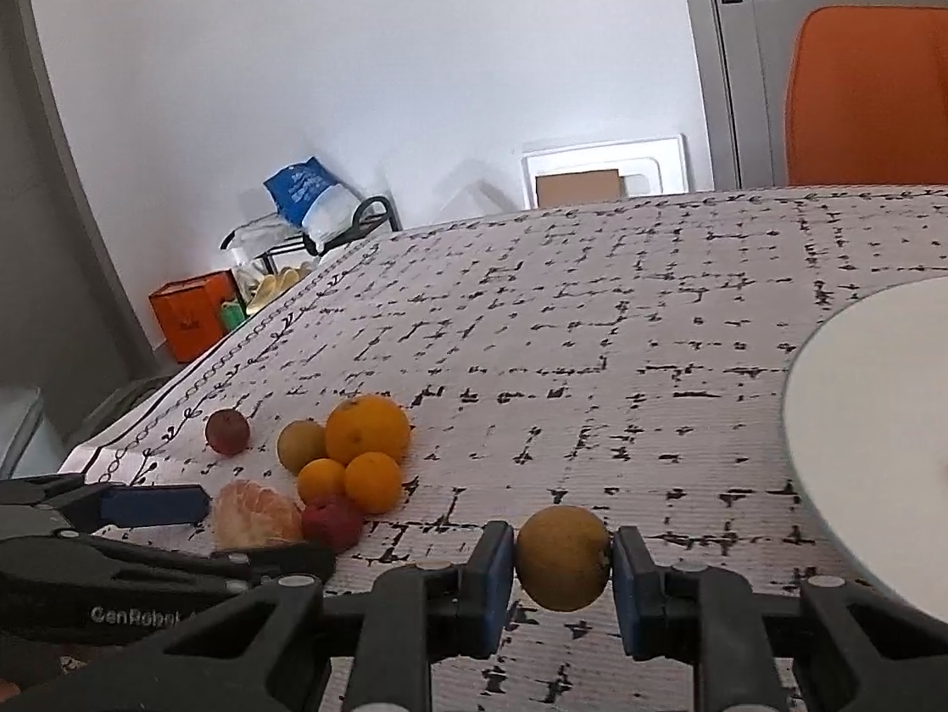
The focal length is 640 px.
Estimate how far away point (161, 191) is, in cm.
208.7
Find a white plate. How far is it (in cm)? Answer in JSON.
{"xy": [928, 365], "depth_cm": 23.0}
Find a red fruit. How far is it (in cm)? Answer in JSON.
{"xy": [335, 525], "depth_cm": 23.1}
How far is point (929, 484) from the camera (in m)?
0.20
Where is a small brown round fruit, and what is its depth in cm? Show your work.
Pixel: (560, 545)
Opposite edges: (560, 611), (563, 506)
Size in the image = √((563 - 560)² + (611 - 506)²) = 105 px
True size ≈ 2.2 cm
Depth = focal length · true size / size in the image = 640 · 2.2 / 105 = 13.4 cm
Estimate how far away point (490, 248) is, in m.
0.49
